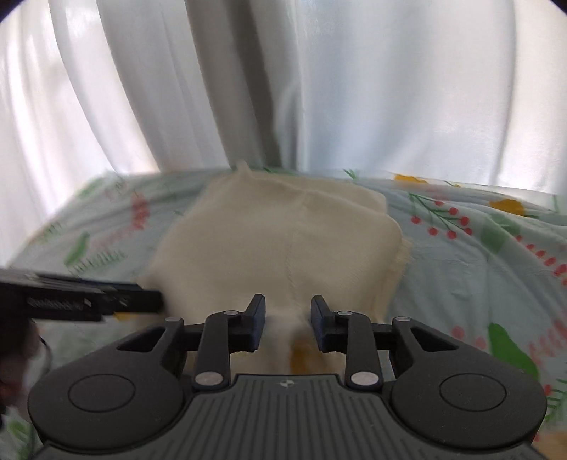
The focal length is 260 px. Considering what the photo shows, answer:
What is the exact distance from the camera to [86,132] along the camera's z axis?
501 millimetres

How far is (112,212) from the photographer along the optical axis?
427mm

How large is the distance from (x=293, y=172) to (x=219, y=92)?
18.4 cm

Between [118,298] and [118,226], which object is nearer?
[118,298]

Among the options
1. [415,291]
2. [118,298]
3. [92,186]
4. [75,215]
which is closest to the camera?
[118,298]

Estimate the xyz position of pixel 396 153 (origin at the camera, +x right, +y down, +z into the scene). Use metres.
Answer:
(0.174, -0.138, 0.380)

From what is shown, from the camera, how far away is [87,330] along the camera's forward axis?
23.7cm

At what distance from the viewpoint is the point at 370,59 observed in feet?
0.929

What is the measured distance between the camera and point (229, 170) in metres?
0.461

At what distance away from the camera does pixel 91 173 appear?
1.996ft

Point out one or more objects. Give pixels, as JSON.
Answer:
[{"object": "cream garment", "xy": [280, 244]}]

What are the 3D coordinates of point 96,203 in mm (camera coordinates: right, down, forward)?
(-422, -80, 471)

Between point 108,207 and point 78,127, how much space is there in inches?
11.86

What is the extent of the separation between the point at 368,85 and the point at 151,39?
36.9cm

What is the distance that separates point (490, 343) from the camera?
165mm

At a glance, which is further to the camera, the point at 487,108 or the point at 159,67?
the point at 159,67

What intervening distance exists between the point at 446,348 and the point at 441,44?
1.192ft

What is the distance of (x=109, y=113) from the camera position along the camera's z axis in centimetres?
44.1
